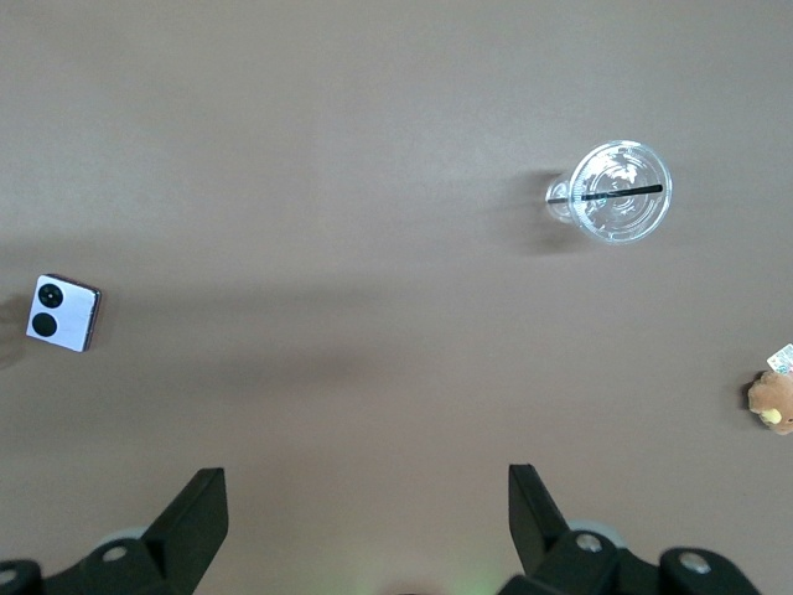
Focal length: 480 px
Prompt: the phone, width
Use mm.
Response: Best guess: 82 mm.

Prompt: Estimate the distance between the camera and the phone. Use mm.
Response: Its depth is about 607 mm.

